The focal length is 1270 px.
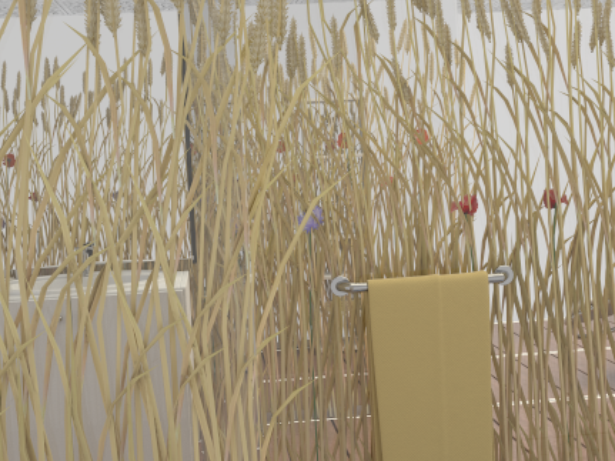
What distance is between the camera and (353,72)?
2975mm

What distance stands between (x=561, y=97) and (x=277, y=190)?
0.72 meters

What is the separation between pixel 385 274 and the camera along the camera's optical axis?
3.01 meters

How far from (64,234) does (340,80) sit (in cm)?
138

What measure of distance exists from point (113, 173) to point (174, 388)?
0.99 feet

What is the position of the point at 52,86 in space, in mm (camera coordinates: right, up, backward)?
(-340, 192, -1695)

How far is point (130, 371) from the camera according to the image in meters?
1.72

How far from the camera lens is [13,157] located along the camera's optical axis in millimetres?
1696

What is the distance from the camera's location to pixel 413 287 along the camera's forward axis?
2930mm

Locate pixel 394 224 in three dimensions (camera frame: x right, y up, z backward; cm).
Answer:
(21, 1, -300)

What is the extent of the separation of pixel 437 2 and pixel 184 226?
1.45 m

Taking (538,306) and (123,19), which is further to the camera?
(538,306)

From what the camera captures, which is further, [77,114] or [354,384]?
[354,384]

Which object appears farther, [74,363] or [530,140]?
[530,140]

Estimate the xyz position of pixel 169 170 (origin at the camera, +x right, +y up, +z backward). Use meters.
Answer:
(-0.19, 0.08, -1.71)

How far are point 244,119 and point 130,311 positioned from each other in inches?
51.2

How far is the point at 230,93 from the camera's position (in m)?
1.71

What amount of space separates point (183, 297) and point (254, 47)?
0.36 meters

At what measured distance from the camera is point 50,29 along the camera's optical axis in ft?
5.55

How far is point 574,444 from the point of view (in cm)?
307

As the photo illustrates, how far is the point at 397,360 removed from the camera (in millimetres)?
2934
